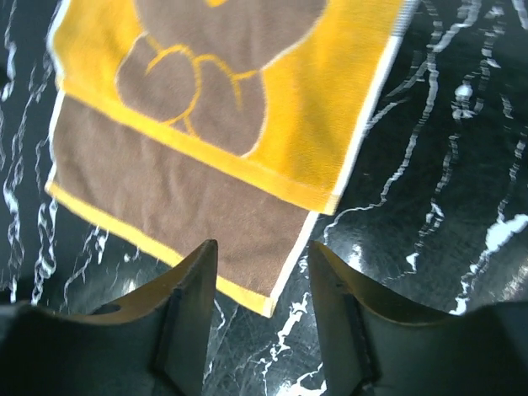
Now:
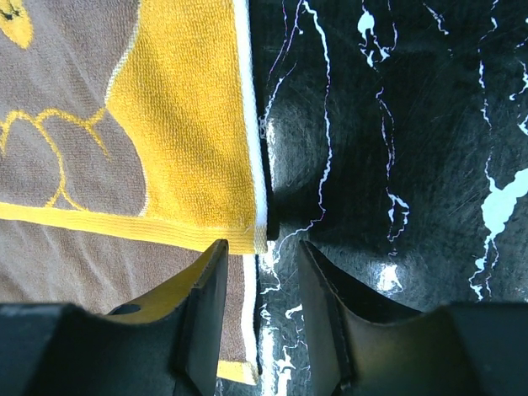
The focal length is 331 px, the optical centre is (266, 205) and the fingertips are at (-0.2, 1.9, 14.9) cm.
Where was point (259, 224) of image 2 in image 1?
[335, 193]
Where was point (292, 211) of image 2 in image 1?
[359, 192]
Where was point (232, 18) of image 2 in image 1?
[381, 53]
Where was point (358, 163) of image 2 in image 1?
[420, 175]
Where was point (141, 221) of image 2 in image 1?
[241, 161]
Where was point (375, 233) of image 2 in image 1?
[412, 227]
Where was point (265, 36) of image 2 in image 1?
[395, 73]
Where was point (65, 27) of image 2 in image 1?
[262, 6]
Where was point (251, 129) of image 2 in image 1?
[359, 127]
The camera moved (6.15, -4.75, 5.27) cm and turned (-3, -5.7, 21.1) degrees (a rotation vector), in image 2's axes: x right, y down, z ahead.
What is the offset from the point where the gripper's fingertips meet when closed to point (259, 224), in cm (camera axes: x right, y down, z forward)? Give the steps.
In image 1: (335, 193)
Lens distortion: small
Without the rotation = (335, 193) rotated by (3, 5.7, -21.1) degrees = (357, 145)
Parallax in x = 357 − 259 = 98 px
Pixels from centre = 357 − 266 = 91 px
Depth = (focal length × move right − pixels from centre × move ahead) / parallax = (331 × 6.15 − 91 × 5.27) / 98 = (2035.65 − 479.57) / 98 = 1556.08 / 98 = 15.9 cm
Right of the camera = (x − centre x) × depth / focal length = (259 − 266) × 15.9 / 331 = -0.3 cm
Down from the camera = (y − centre y) × depth / focal length = (224 − 205) × 15.9 / 331 = 0.9 cm
From the fingertips = (right, down, depth) − fingertips = (-0.3, 0.9, 15.9) − (-0.2, 1.9, 14.9) = (-0.1, -1.0, 1.0) cm
Is that point where the fingertips would close? maybe
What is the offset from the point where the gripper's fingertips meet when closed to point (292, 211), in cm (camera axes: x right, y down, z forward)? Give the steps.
In image 1: (359, 192)
Lens distortion: small
Without the rotation = (359, 192) rotated by (3, 5.7, -21.1) degrees = (381, 134)
Parallax in x = 381 − 292 = 89 px
Pixels from centre = 381 − 266 = 115 px
Depth = (focal length × move right − pixels from centre × move ahead) / parallax = (331 × 6.15 − 115 × 5.27) / 89 = (2035.65 − 606.05) / 89 = 1429.6 / 89 = 16.1 cm
Right of the camera = (x − centre x) × depth / focal length = (292 − 266) × 16.1 / 331 = 1.3 cm
Down from the camera = (y − centre y) × depth / focal length = (211 − 205) × 16.1 / 331 = 0.3 cm
From the fingertips = (right, down, depth) − fingertips = (1.3, 0.3, 16.1) − (-0.2, 1.9, 14.9) = (1.5, -1.6, 1.2) cm
Is that point where the fingertips would close? no
